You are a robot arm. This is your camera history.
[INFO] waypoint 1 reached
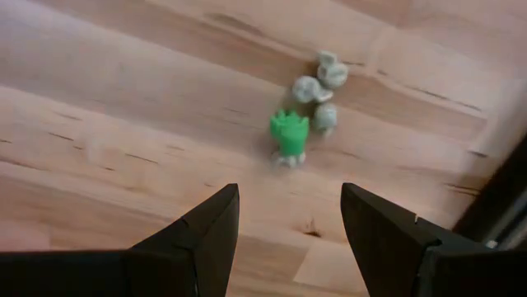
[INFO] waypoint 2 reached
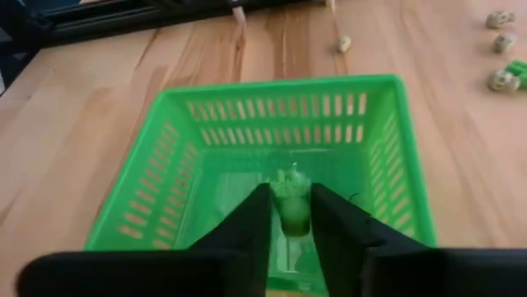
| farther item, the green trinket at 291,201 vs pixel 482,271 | green trinket at 291,201 |
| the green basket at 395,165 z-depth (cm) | 13.5 |
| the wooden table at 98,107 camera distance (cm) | 27.8 |
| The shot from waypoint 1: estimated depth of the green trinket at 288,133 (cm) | 12.0 |
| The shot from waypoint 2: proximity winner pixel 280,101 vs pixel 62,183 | pixel 280,101 |
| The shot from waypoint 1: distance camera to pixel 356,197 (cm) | 8.9 |
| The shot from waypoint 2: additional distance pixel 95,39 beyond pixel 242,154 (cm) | 16.5 |
